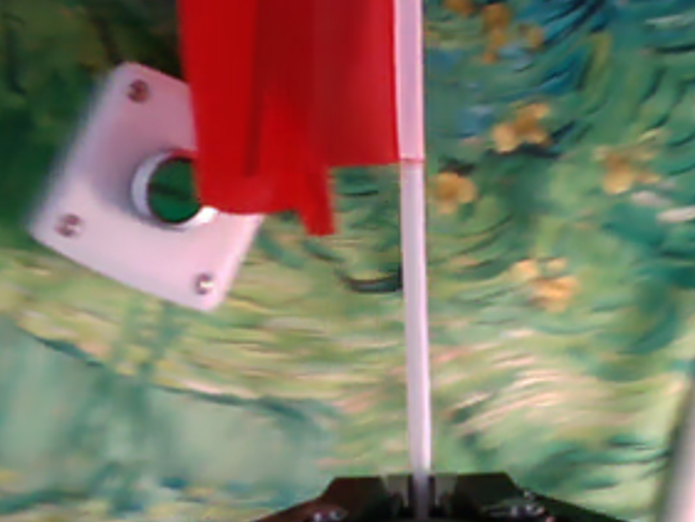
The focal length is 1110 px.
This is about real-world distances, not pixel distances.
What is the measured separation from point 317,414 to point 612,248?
174 mm

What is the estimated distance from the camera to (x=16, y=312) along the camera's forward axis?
1.532 ft

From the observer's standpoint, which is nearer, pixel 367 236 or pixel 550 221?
pixel 367 236

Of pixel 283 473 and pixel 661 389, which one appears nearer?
pixel 283 473

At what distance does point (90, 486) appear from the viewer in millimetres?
484

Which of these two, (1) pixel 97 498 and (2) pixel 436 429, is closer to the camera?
(1) pixel 97 498

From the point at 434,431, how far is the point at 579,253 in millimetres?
116

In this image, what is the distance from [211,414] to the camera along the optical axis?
0.500m

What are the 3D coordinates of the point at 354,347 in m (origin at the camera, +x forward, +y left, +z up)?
(0.521, -0.004, -0.040)

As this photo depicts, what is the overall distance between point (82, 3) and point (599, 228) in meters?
0.272

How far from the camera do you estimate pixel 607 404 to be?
571 mm

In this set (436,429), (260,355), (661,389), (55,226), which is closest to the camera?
(55,226)

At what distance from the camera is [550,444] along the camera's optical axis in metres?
0.563

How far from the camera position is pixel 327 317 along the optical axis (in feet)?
1.687

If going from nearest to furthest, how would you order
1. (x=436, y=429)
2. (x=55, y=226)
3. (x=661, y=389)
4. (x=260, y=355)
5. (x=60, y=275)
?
(x=55, y=226) < (x=60, y=275) < (x=260, y=355) < (x=436, y=429) < (x=661, y=389)

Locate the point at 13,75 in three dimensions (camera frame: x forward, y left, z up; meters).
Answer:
(0.458, 0.134, 0.075)

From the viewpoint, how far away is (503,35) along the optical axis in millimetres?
531

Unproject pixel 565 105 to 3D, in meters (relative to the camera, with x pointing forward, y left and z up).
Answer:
(0.547, -0.108, 0.077)

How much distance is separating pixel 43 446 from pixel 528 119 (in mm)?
266

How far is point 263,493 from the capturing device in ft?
1.681

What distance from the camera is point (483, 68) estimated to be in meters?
0.529

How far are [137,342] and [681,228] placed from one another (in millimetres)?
286

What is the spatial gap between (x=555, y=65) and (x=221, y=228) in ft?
0.694
